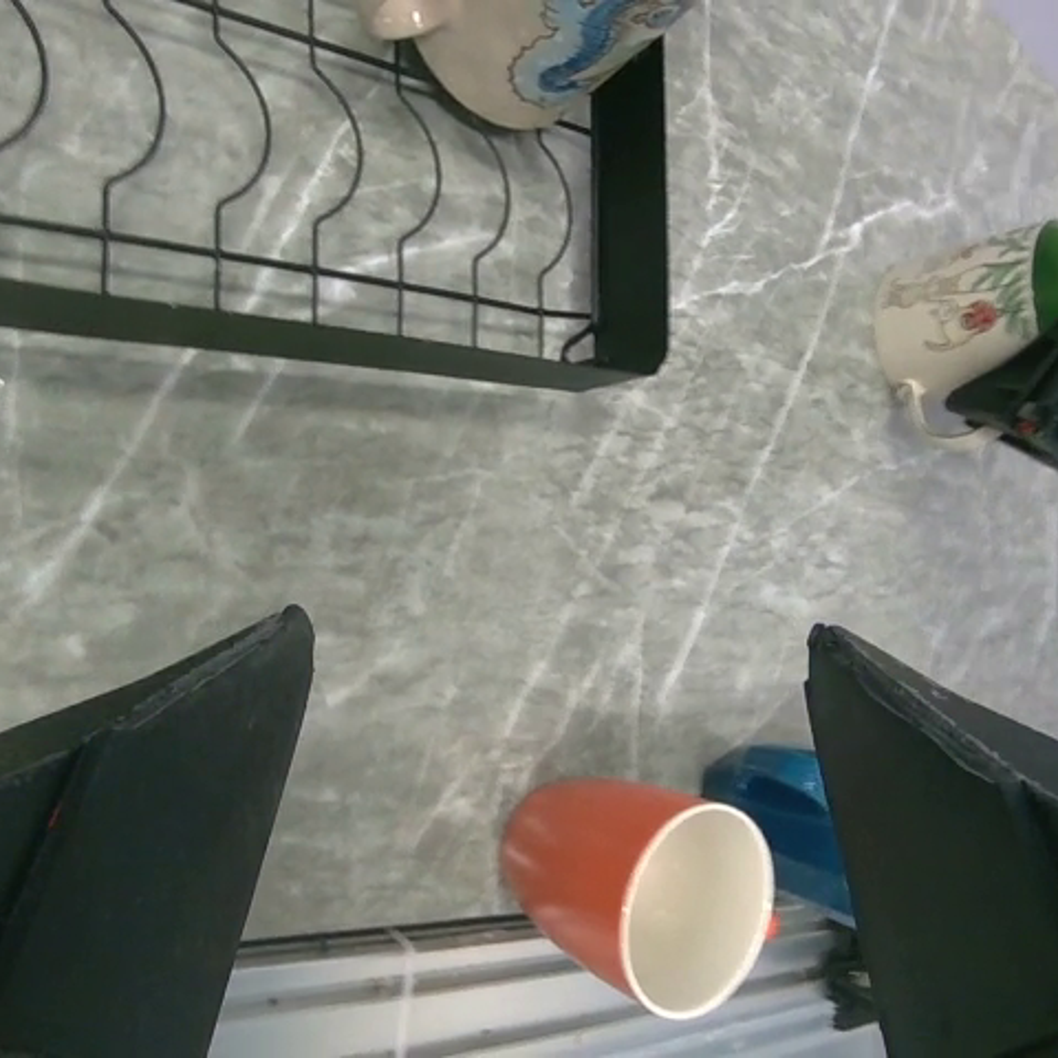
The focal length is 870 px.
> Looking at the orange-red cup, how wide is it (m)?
0.078 metres
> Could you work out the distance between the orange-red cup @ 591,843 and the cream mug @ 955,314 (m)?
Looks like 0.401 metres.
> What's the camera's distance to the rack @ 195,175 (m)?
The rack @ 195,175 sits about 0.321 metres away.
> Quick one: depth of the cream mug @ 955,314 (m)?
About 0.542 metres from the camera.
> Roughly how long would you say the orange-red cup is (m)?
It comes to about 0.119 metres.
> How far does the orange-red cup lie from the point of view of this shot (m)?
Depth: 0.346 metres.
